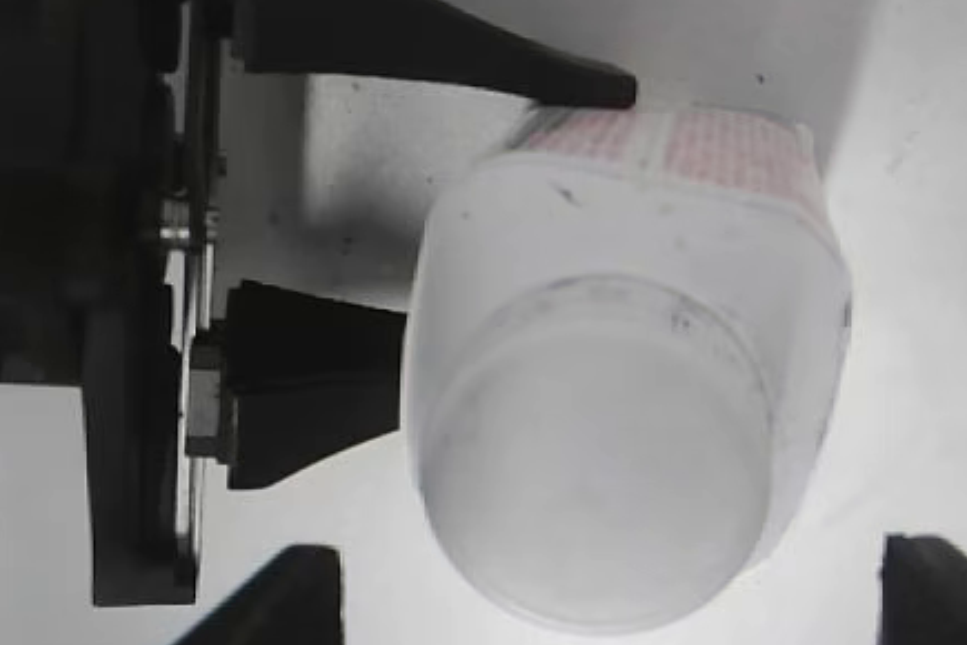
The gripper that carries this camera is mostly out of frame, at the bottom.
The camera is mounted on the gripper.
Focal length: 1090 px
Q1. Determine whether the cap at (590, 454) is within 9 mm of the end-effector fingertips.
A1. No.

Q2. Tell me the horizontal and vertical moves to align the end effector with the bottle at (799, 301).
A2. Right 23 mm; up 28 mm.

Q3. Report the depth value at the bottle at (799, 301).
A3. 134 mm.

